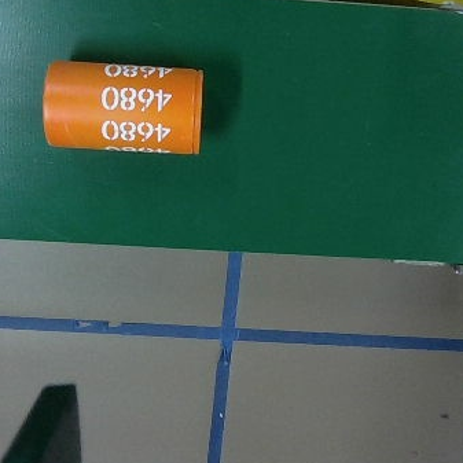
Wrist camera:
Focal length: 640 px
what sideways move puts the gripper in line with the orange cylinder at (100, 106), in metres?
left: 0.073 metres
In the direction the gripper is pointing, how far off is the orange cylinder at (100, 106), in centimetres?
17.1 centimetres
